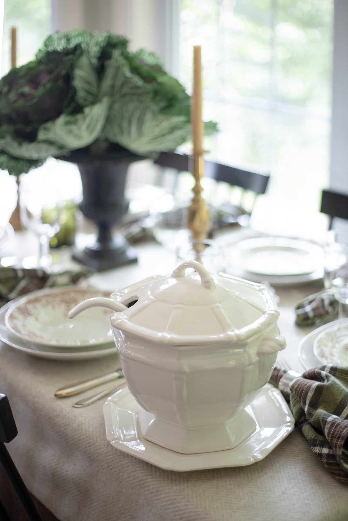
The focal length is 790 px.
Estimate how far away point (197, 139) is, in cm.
161.6
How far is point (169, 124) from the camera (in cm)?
169.5
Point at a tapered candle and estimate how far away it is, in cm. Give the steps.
Position in the image: (197, 104)
Opposite edges: (197, 45), (197, 154)
Size in the image = 154 - 45 = 109 px
True size: about 22.4 cm
Distance from the camera = focal length * true size / size in the image = 790 * 22.4 / 109 = 162.3 cm
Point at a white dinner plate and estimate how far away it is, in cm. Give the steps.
Position in the image: (172, 460)
Opposite edges: (106, 435), (291, 430)
Size in the image = sqrt((291 - 106)^2 + (435 - 430)^2) = 185 px
True size: about 27.2 cm
Distance from the camera = focal length * true size / size in the image = 790 * 27.2 / 185 = 116.2 cm
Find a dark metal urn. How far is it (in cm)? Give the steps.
Position in the image: (105, 208)
Opposite edges: (103, 155), (107, 269)
Size in the image = sqrt((107 - 103)^2 + (269 - 155)^2) = 114 px
True size: about 26.7 cm
Distance from the camera = focal length * true size / size in the image = 790 * 26.7 / 114 = 185.0 cm
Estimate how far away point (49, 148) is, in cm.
167.3
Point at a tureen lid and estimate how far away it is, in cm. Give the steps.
Position in the image: (195, 307)
Opposite edges: (112, 315), (275, 306)
Size in the image = sqrt((275 - 112)^2 + (315 - 306)^2) = 163 px
True size: about 22.7 cm
Distance from the camera = focal length * true size / size in the image = 790 * 22.7 / 163 = 110.0 cm
